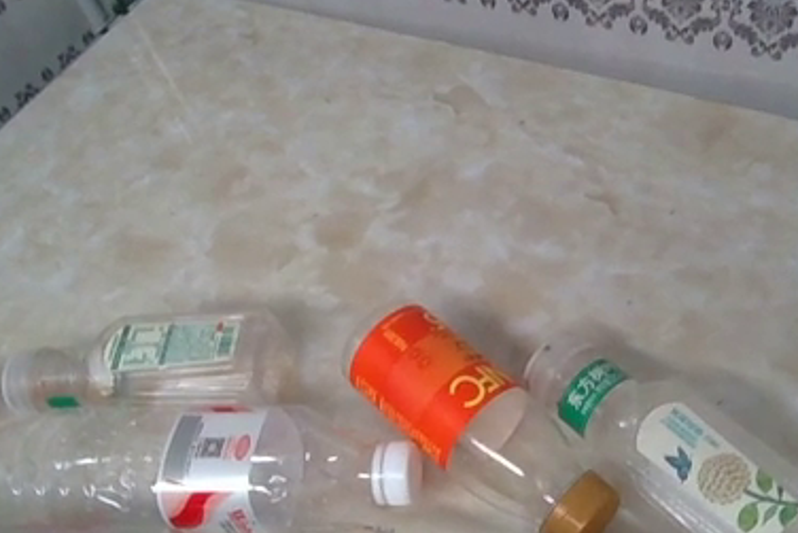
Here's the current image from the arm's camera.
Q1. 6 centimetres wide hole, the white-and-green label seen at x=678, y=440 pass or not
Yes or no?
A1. yes

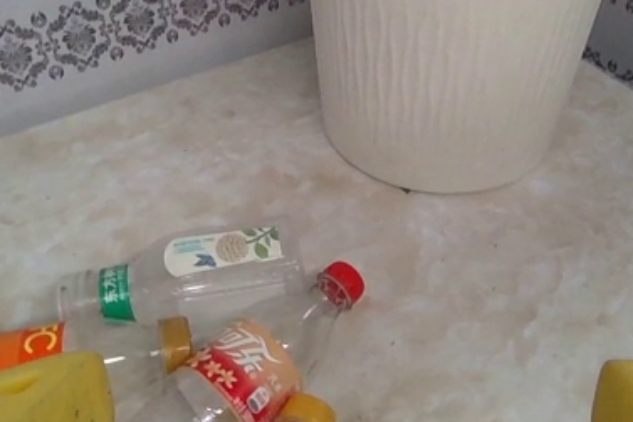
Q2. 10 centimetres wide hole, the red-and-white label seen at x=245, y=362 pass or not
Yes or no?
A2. yes

